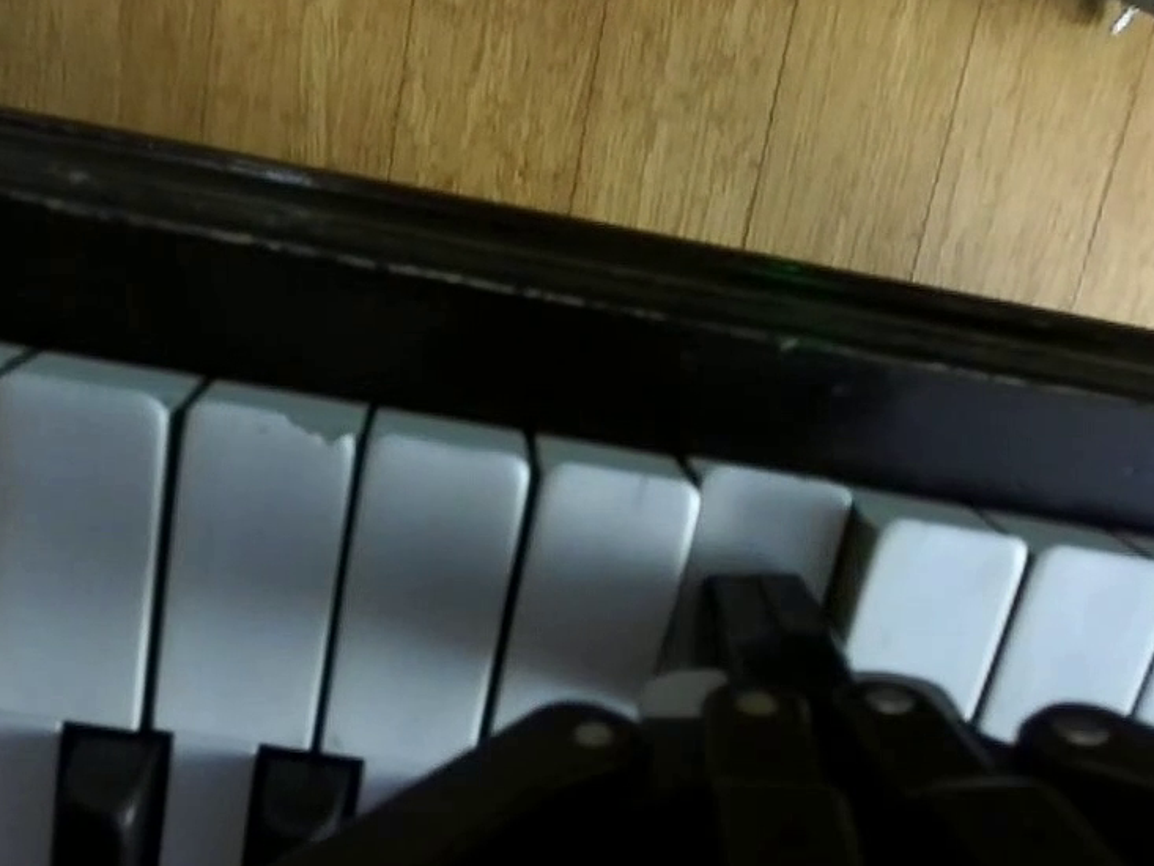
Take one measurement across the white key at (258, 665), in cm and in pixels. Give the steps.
Actual size: about 2.2 cm
Edges: (158, 650), (321, 676)
Apparent size = sqrt((321 - 158)^2 + (676 - 650)^2) = 165 px
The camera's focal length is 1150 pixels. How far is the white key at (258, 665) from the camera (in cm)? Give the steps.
Distance from the camera = focal length * actual size / apparent size = 1150 * 2.2 / 165 = 15.3 cm
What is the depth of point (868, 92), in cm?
85.0
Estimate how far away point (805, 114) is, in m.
0.85
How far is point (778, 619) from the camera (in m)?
0.15
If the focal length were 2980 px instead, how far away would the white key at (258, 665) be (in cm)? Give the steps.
Distance from the camera = focal length * actual size / apparent size = 2980 * 2.2 / 165 = 39.7 cm
